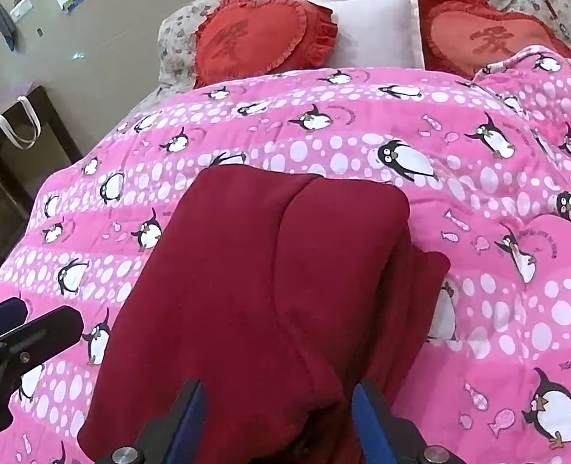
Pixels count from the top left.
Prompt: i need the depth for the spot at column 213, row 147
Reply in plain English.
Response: Somewhere near 15.4 in.

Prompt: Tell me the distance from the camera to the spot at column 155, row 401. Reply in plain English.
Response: Maybe 6.2 in.

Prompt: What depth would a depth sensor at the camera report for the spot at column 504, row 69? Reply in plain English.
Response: The spot at column 504, row 69 sits about 17.5 in away.

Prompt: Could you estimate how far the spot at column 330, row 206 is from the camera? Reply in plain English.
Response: Approximately 8.4 in.

